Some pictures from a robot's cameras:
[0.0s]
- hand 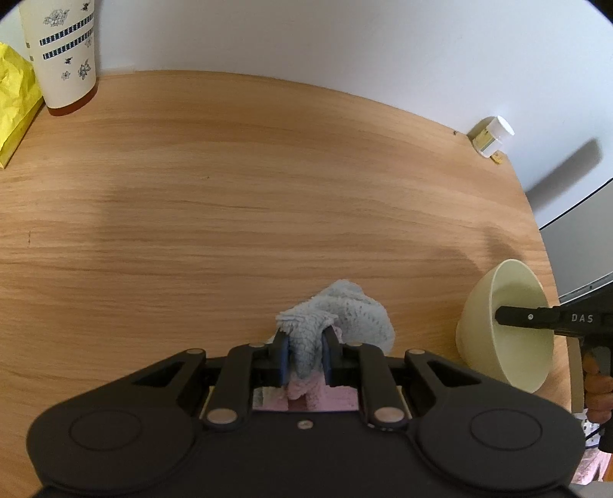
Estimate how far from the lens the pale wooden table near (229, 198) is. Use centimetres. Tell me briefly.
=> Approximately 21.7 cm.
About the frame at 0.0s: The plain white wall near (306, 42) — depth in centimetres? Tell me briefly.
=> Looks like 24.8 cm.
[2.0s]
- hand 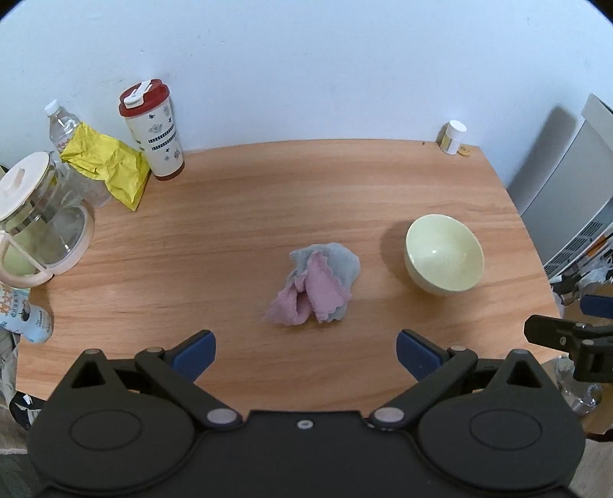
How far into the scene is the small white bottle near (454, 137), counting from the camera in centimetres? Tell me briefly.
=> Around 49.6 cm.
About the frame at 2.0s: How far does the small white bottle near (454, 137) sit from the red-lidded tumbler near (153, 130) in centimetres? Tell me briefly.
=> Just about 56.1 cm.
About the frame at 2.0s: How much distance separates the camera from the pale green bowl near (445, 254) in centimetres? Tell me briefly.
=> Close to 37.9 cm.
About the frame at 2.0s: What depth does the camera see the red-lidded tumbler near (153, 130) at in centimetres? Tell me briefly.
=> Maybe 37.8 cm.
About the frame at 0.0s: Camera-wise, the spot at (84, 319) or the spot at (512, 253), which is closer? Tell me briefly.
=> The spot at (84, 319), I think.
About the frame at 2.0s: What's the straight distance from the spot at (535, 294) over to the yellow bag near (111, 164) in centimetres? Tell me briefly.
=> Around 75.9 cm.
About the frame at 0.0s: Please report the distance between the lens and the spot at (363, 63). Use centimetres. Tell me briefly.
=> Somewhere near 27.8 cm.
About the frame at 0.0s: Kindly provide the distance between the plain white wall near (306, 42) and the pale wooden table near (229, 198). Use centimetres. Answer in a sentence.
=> My estimate is 20.3 cm.
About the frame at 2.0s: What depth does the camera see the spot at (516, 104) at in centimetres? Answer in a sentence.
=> It's about 44.2 cm away.
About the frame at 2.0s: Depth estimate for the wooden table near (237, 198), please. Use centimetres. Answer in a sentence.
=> The camera is 46.1 cm from the wooden table near (237, 198).
